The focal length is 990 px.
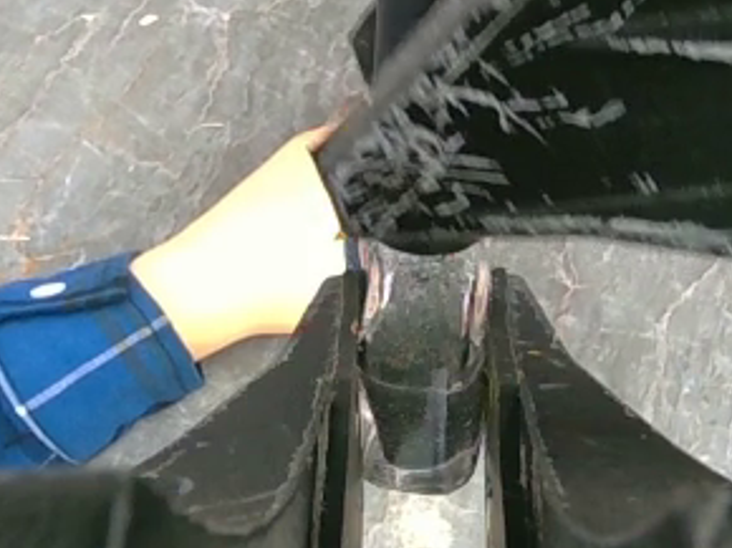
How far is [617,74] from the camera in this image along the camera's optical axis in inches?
3.59

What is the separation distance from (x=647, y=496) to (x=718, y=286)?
15.65 inches

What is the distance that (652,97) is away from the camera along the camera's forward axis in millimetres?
92

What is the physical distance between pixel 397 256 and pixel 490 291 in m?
0.016

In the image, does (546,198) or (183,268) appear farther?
(183,268)

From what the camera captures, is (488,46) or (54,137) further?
(54,137)

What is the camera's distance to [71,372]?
1.132ft

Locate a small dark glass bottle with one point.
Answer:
(425, 385)

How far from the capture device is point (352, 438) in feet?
0.408

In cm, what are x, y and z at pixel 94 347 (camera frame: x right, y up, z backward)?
(-9.1, -2.4, -34.8)

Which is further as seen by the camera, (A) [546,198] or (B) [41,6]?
(B) [41,6]

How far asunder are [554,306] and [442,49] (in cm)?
35.5

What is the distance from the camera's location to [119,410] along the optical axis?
0.361m

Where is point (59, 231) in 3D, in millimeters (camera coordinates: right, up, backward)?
(-127, 19, -424)

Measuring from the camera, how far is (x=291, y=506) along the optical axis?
7.8 centimetres

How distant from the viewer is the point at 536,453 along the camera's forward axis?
9.5cm

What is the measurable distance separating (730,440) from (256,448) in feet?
1.232

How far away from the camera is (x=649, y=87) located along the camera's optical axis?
9.2cm
